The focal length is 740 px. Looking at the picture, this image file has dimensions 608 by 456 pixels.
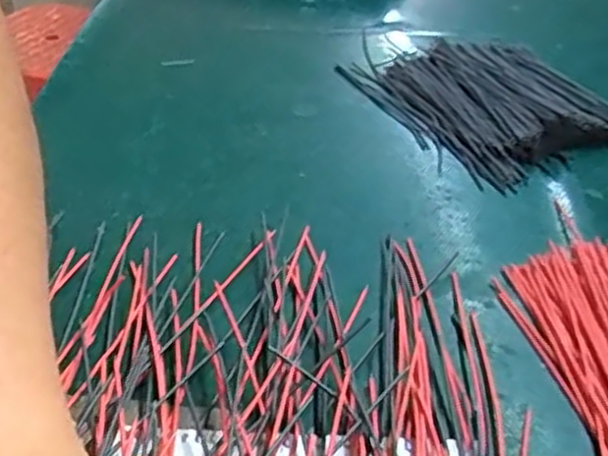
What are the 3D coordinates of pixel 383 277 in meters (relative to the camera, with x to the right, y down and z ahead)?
(0.033, 0.020, 0.303)

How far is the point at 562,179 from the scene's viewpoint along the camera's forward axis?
38.0cm

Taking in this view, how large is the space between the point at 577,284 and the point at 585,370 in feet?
0.15

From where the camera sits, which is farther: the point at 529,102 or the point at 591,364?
the point at 529,102

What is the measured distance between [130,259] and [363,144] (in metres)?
0.15

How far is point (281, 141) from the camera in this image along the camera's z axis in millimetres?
403

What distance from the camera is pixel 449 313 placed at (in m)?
0.29

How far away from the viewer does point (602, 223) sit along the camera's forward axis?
34.8cm

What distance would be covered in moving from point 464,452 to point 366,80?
29.7 centimetres

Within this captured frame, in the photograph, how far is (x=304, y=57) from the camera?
51.7cm

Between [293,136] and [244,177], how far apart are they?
0.171ft

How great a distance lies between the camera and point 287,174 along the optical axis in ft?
1.23

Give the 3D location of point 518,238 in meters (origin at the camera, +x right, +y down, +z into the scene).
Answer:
(0.097, 0.005, 0.335)

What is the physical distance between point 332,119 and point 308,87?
45 mm

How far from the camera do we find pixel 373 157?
395 millimetres

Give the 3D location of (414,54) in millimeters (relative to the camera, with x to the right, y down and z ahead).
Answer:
(72, -112, 479)

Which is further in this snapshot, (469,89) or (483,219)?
(469,89)

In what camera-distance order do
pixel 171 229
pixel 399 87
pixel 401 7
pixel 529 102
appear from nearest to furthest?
pixel 171 229
pixel 529 102
pixel 399 87
pixel 401 7

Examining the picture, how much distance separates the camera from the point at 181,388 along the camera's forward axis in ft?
0.80

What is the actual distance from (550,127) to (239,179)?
6.63 inches

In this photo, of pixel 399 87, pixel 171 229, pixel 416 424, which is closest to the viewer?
pixel 416 424

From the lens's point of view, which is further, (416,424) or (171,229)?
(171,229)

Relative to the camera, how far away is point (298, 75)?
48.9cm
